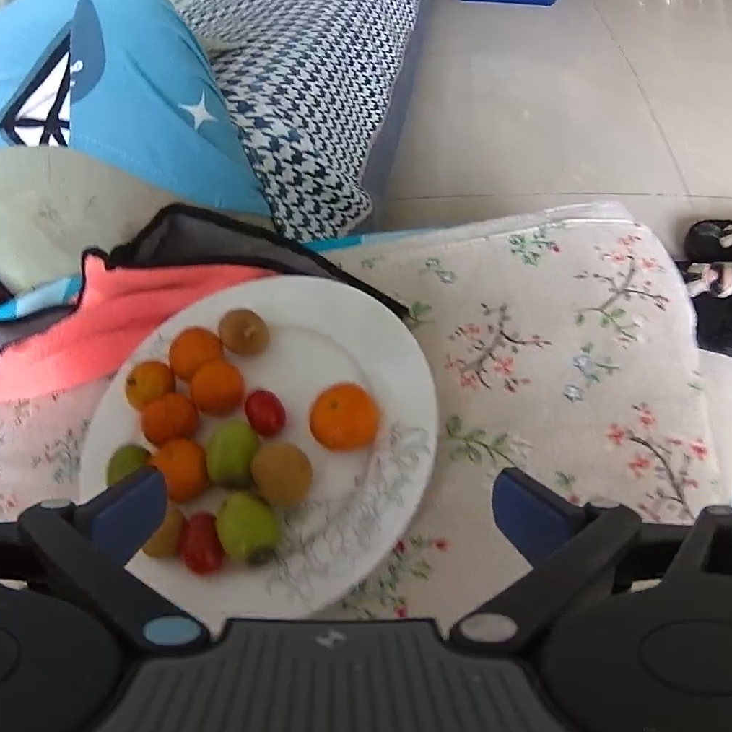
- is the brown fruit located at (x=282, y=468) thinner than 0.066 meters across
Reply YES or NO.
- YES
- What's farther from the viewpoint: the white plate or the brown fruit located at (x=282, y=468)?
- the white plate
